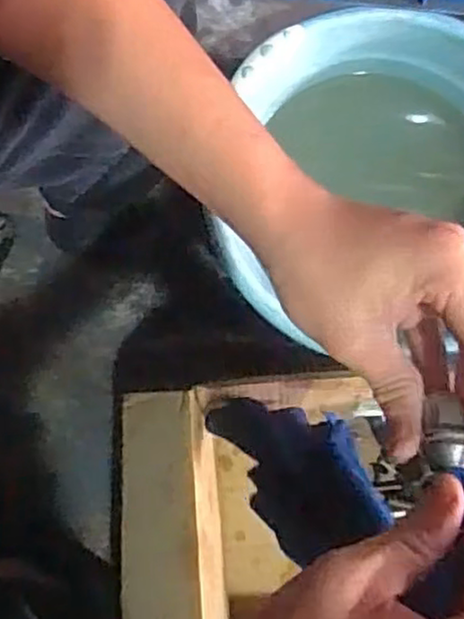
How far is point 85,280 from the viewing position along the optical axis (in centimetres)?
86.6

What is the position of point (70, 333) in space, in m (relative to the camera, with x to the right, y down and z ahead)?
(-0.200, 0.024, 0.869)

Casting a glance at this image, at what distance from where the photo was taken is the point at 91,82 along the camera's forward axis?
0.329 meters

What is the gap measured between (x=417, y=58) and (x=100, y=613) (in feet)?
2.314

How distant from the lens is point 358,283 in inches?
11.09

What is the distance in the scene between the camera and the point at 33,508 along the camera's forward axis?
0.840 m

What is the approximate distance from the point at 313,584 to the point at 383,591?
25 millimetres

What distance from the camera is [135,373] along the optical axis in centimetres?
85.9

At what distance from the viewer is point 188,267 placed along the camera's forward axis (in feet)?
2.784

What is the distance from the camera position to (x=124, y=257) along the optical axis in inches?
33.79

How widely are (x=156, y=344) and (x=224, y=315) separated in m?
0.093

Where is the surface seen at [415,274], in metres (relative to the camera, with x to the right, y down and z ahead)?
(0.075, -0.015, 0.274)

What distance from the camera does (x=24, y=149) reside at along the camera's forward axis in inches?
17.12

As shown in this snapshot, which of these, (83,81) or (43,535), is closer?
(83,81)

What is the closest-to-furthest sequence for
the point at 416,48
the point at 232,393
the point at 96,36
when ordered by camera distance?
1. the point at 96,36
2. the point at 232,393
3. the point at 416,48

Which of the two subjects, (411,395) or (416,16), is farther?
(416,16)

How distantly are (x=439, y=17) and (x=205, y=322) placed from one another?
17.76 inches

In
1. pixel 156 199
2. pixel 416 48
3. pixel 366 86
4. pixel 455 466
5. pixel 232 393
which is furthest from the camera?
pixel 366 86

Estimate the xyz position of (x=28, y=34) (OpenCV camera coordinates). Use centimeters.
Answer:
(-10.4, -14.0, 32.6)

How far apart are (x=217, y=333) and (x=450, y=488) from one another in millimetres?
578

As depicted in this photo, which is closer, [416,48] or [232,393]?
[232,393]

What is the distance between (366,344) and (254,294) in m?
0.396

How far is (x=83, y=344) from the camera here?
86.7 cm
